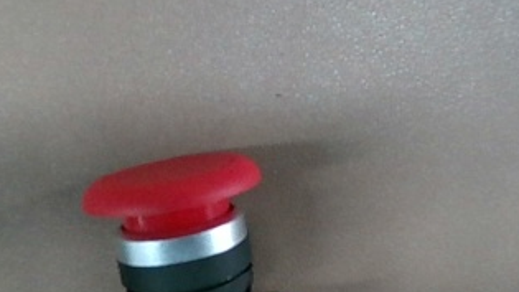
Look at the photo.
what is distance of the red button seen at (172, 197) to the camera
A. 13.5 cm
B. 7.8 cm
A. 13.5 cm
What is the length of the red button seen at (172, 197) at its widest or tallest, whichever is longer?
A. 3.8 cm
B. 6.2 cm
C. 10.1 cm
A. 3.8 cm
